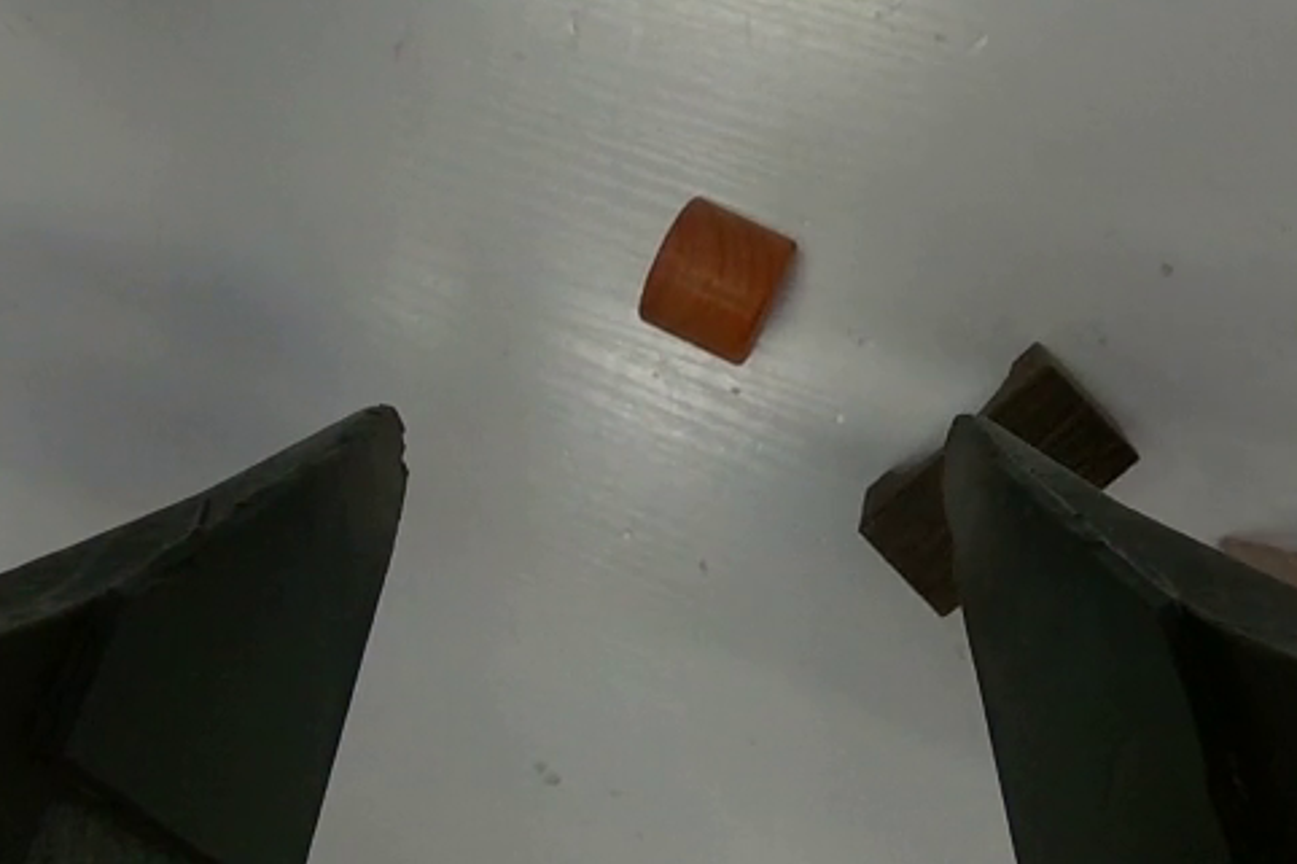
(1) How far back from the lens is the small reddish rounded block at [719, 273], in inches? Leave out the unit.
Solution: 10.3
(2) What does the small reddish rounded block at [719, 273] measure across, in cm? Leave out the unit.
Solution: 3.1
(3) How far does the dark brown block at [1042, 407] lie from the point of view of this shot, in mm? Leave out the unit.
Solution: 238
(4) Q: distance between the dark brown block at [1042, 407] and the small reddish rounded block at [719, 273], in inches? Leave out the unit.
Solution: 3.2
